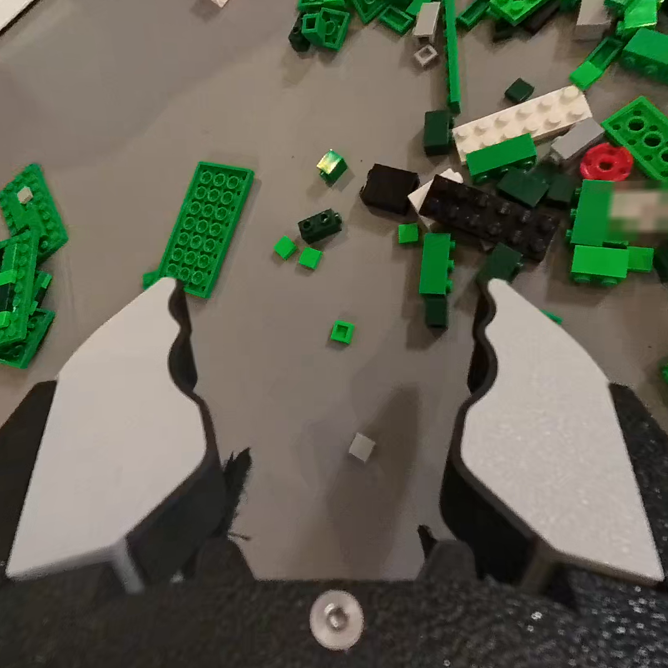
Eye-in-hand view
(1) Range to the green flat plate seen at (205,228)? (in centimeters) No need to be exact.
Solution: The depth is 21cm.
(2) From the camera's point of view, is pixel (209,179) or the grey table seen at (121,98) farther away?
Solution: The grey table seen at (121,98), by depth.
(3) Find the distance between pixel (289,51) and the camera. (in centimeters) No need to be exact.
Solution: 22cm, roughly.
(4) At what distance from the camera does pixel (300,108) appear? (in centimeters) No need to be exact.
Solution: I'd say 21cm.
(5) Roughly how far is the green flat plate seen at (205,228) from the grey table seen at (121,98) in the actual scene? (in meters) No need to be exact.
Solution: ~0.11m
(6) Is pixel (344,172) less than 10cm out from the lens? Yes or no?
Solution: no
